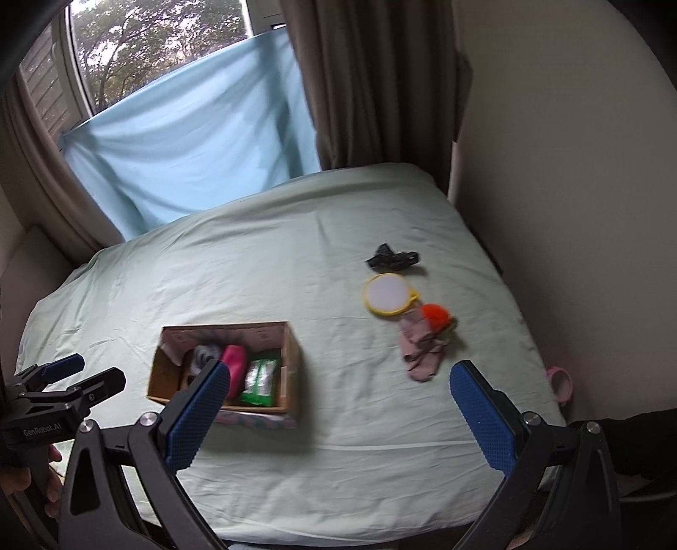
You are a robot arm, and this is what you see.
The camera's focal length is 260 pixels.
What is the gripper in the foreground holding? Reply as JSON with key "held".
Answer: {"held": null}
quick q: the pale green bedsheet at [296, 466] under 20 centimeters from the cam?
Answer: no
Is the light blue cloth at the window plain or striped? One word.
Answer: Plain
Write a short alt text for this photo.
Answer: An open gripper faces a bed with a box of items and a few loose objects on a pale sheet, beside a curtained window.
